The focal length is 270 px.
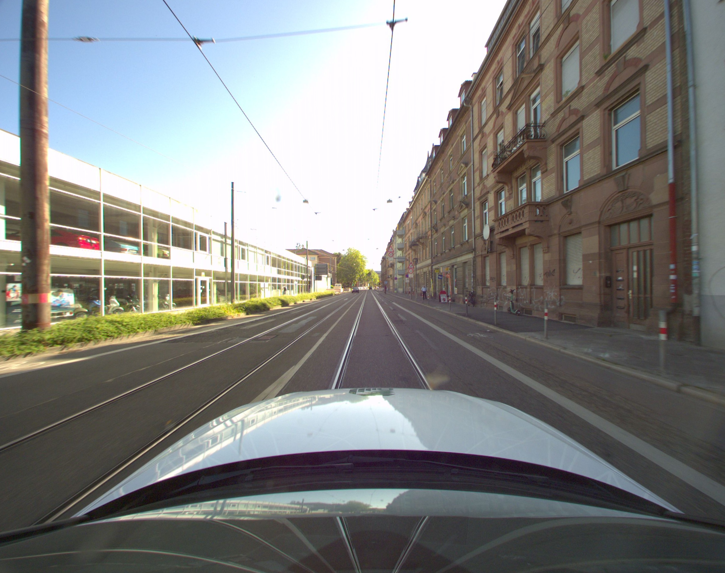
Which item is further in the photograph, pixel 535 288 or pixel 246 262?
pixel 246 262

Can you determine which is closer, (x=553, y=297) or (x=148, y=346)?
(x=148, y=346)

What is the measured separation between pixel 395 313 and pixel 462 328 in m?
5.46

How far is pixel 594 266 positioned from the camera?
30.0ft

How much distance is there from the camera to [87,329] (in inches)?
317

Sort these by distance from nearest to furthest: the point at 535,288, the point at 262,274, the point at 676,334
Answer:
the point at 676,334, the point at 535,288, the point at 262,274

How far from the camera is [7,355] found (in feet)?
20.8

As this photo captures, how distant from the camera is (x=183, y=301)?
22987 millimetres

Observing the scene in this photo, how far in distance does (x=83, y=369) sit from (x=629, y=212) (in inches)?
550

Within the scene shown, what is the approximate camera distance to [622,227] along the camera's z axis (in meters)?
8.61

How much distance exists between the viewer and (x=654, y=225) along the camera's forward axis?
7.22 meters

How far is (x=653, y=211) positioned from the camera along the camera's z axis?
7.24 m

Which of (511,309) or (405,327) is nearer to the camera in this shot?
(405,327)

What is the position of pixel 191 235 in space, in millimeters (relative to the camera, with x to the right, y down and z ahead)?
(-15203, -4199, 23390)

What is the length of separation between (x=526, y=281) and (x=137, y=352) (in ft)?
50.4

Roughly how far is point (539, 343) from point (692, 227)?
165 inches

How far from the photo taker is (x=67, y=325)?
7798 mm

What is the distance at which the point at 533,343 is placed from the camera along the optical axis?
24.8ft

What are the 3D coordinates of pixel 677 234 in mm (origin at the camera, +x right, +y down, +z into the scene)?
(7654, -1240, 6709)

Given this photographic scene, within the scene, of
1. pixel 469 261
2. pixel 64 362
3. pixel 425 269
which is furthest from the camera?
pixel 425 269

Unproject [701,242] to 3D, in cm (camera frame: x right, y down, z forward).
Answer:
(763, -95, 620)

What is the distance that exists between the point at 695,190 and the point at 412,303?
66.8ft

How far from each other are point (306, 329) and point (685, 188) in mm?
11162
